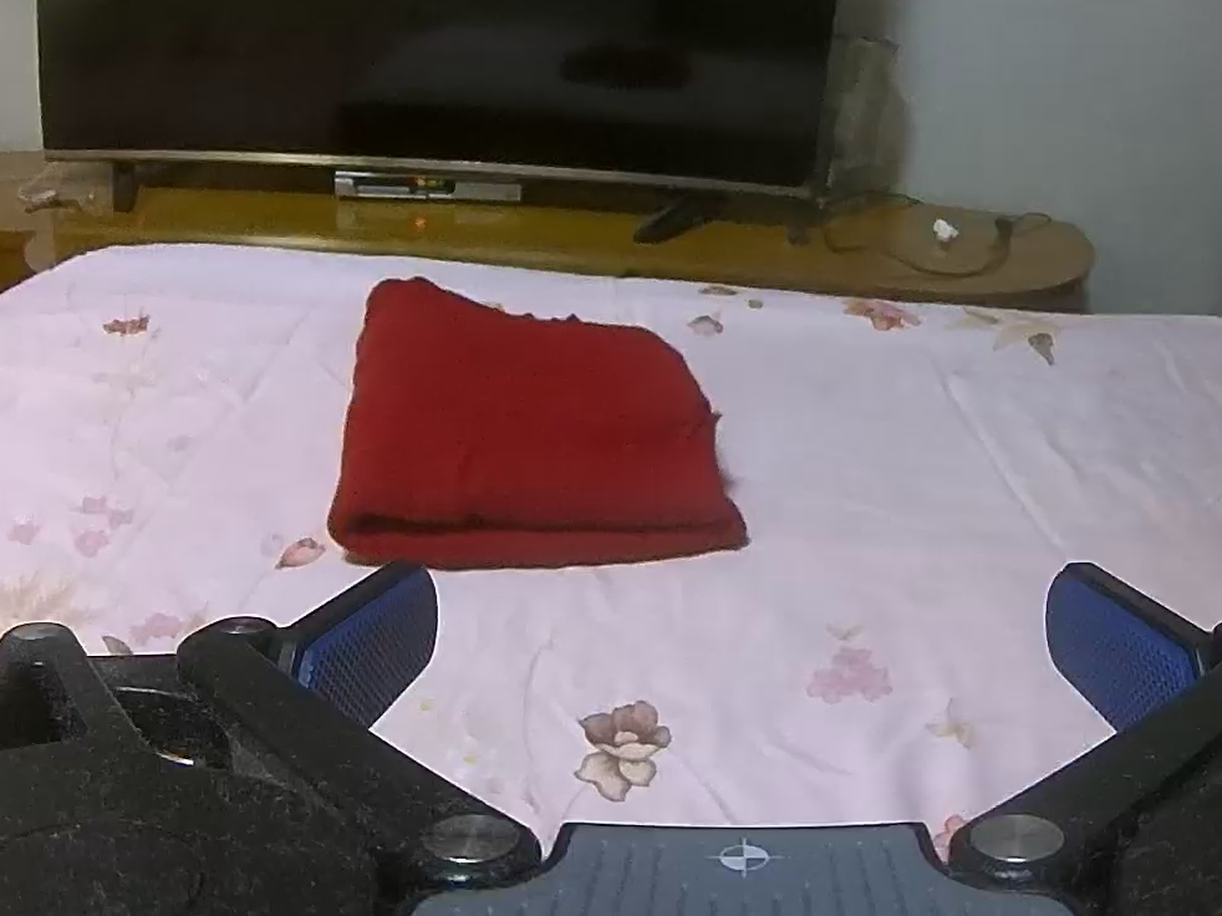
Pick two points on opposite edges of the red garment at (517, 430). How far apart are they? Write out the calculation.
True size ≈ 20.6 cm
Opposite edges: (347, 416), (714, 447)
Size in pixels = sqrt((714 - 347)^2 + (447 - 416)^2) = 368 px
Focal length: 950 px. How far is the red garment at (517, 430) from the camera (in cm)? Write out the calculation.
Distance from the camera = focal length * true size / size in pixels = 950 * 20.6 / 368 = 53.2 cm
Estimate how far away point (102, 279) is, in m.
0.614
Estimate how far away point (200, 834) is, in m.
0.053
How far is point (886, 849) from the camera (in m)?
0.061
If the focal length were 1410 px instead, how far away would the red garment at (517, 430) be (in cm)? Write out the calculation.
Distance from the camera = focal length * true size / size in pixels = 1410 * 20.6 / 368 = 78.9 cm
